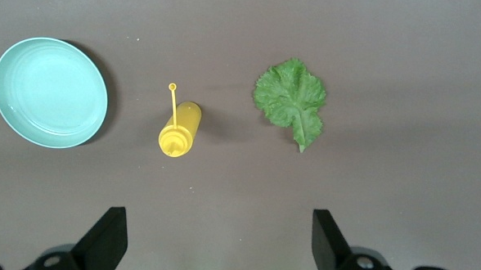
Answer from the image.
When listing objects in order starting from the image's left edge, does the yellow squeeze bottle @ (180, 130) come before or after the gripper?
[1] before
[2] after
[1] before
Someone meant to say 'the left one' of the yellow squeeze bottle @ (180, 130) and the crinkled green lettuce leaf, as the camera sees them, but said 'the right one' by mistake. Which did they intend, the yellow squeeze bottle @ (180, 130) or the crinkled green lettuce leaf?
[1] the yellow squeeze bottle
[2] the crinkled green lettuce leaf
[1] the yellow squeeze bottle
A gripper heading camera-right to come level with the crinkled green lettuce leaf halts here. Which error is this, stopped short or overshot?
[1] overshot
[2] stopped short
[2] stopped short
